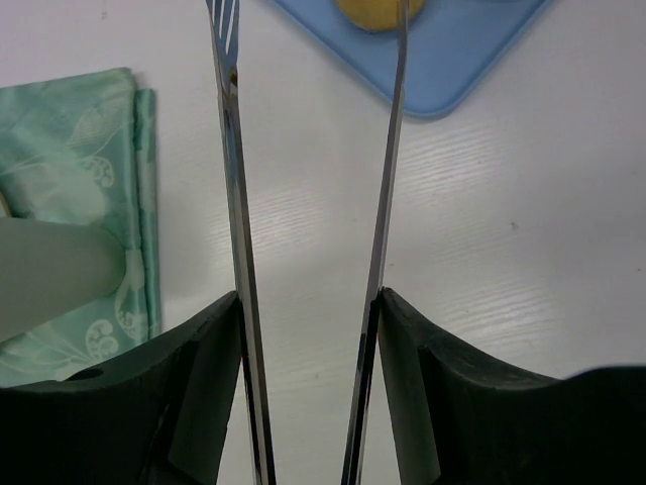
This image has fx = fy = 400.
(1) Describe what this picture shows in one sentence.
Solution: A gripper with two long metal fingers reaches over a pale tabletop, with a blue tray holding a yellow object at the top and a folded green patterned cloth with a pale rounded object on it at the left.
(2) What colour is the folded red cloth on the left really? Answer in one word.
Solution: Green
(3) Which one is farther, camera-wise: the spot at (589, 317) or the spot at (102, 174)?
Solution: The spot at (102, 174)
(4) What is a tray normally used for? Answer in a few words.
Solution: Holding or carrying things
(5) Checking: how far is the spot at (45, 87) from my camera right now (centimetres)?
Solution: Around 32.9 cm
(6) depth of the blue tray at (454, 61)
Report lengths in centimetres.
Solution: Around 28.2 cm
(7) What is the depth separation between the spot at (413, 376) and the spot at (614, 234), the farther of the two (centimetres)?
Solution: Around 19.1 cm
